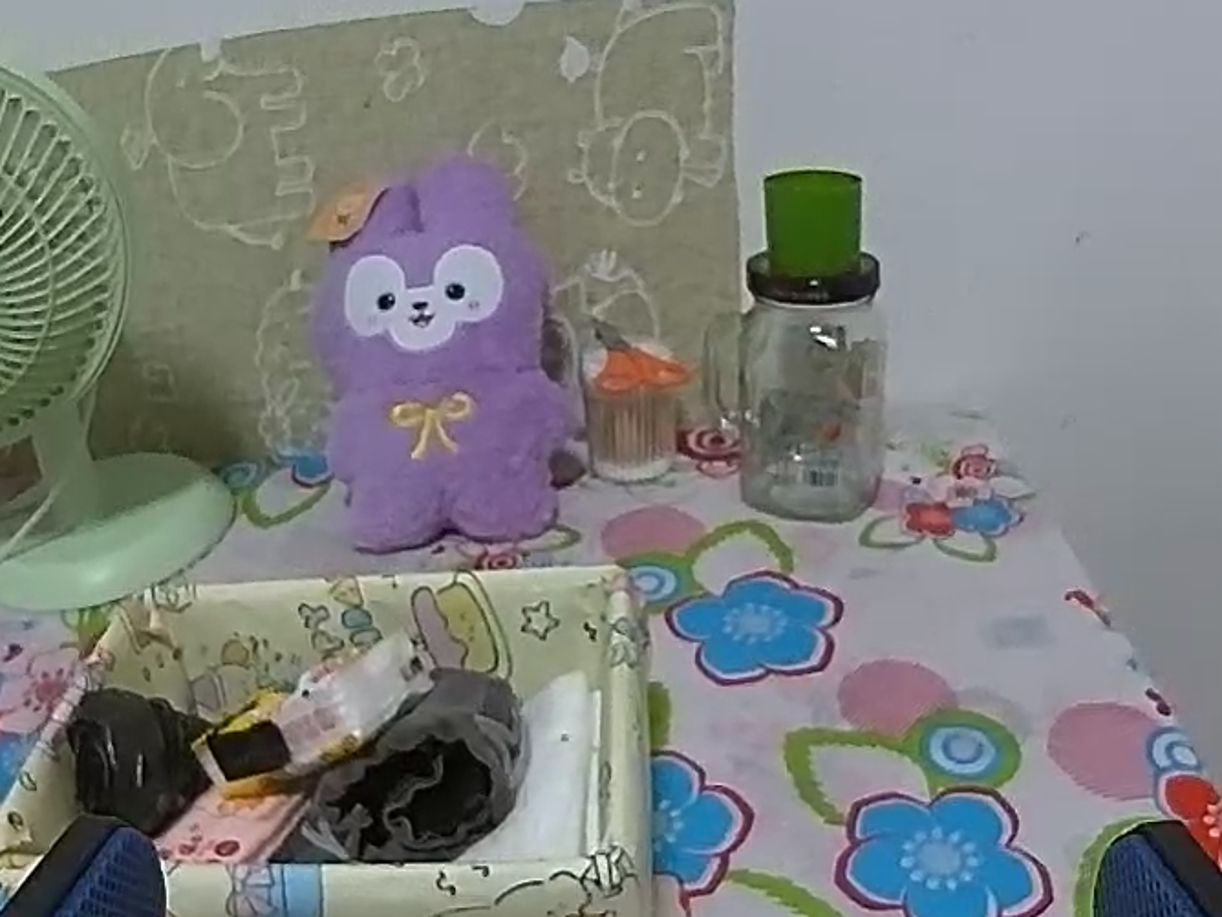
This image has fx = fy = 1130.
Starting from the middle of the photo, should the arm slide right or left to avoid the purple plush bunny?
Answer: right
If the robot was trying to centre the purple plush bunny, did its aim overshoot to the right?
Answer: yes
